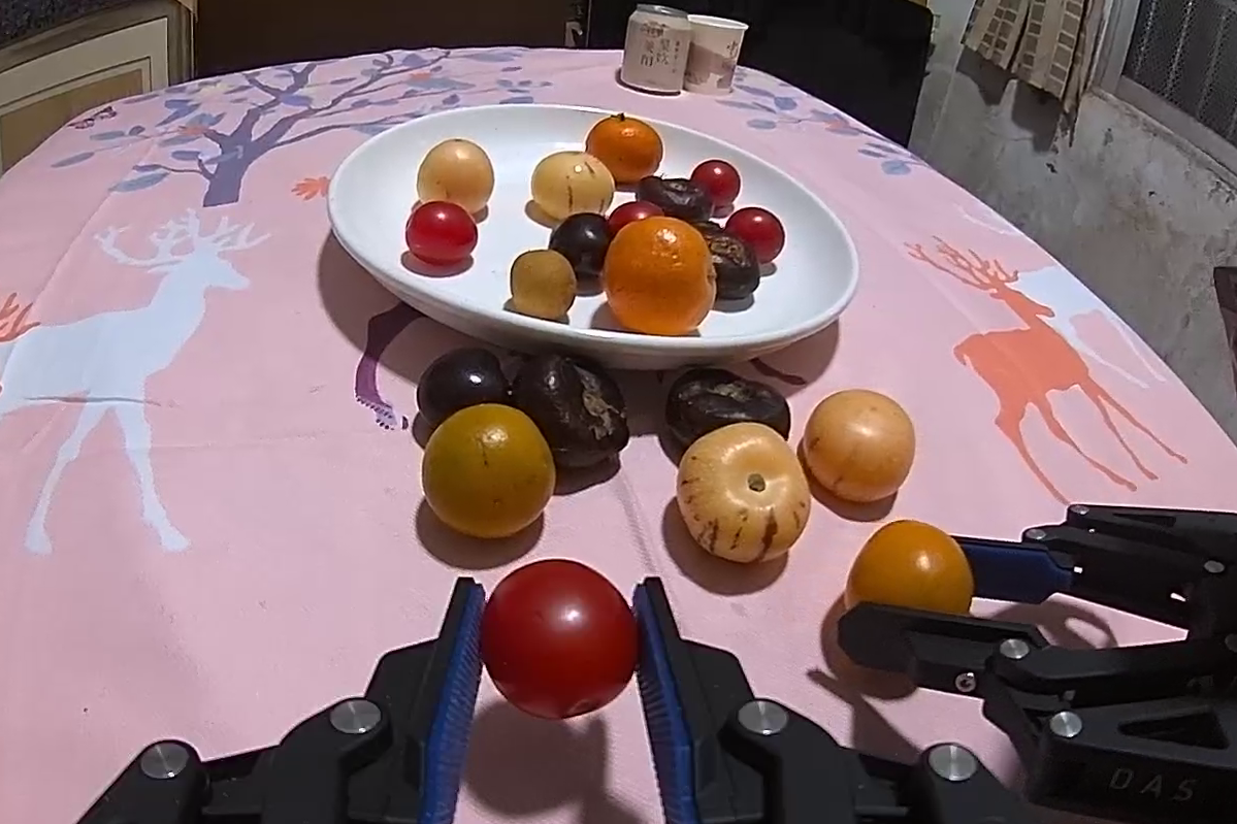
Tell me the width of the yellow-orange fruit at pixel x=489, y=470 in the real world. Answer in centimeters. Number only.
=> 3.6
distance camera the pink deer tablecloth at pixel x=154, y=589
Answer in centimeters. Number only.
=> 15.2
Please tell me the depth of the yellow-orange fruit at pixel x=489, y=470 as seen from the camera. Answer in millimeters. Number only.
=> 165
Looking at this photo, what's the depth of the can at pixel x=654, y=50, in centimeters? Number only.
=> 53.8
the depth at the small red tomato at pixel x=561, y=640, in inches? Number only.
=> 4.1
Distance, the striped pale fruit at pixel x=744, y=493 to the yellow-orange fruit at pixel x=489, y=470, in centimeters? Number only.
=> 6.9
